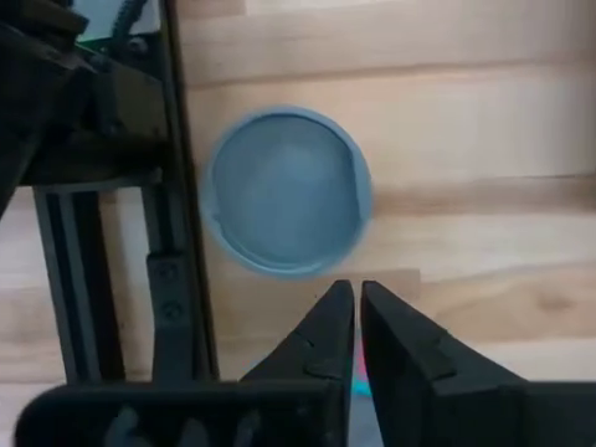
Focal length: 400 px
From this vantage point, how far off is the point at (0, 229)?
Answer:
About 231 mm from the camera.
I need the actual distance from the point at (281, 25) to the point at (427, 118), not the on-screen one.
Answer:
About 85 mm, straight-line.
How far is the point at (134, 18) from the point at (416, 333)?
Answer:
About 153 mm, straight-line.
What depth would a depth sensor at the camera report for the point at (67, 306)?
Answer:
Depth: 216 mm.
